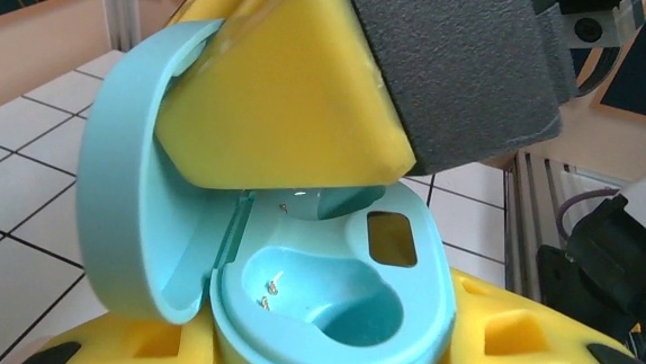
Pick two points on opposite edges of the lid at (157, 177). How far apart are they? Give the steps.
Actual span ~ 4.0 cm
Opposite edges: (147, 39), (168, 320)
Span in the image = sqrt((168 - 147)**2 + (320 - 39)**2) = 282 px
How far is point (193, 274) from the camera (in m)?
0.071
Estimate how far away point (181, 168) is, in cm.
7.3
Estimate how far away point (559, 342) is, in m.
0.063
